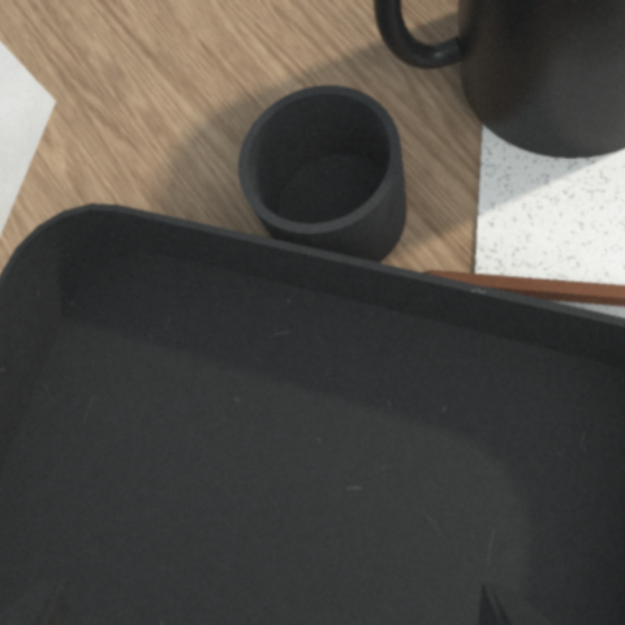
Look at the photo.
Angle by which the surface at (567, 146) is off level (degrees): 88
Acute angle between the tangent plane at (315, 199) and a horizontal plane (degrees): 0
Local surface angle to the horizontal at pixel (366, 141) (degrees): 89
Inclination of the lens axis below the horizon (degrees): 70
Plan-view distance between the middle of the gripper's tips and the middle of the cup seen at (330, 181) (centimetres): 14.3
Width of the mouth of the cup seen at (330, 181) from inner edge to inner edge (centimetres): 5.2
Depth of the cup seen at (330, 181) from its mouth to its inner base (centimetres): 4.3
